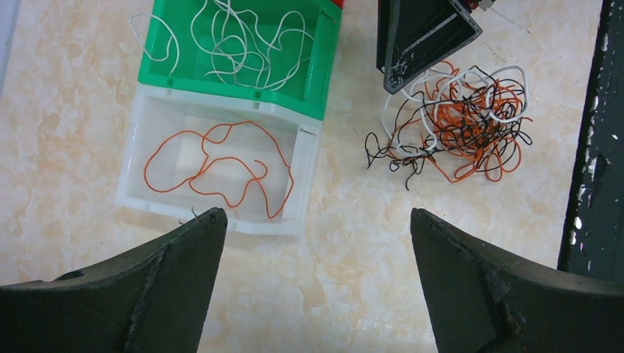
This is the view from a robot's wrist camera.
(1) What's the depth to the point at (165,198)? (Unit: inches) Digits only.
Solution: 12.8
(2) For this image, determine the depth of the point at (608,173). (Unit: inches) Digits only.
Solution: 12.6
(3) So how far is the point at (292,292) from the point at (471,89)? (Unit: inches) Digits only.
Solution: 11.6
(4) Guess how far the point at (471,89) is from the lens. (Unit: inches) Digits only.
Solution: 13.2
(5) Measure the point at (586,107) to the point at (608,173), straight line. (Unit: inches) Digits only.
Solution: 2.8
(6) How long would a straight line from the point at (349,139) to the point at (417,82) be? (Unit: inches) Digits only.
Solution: 3.8
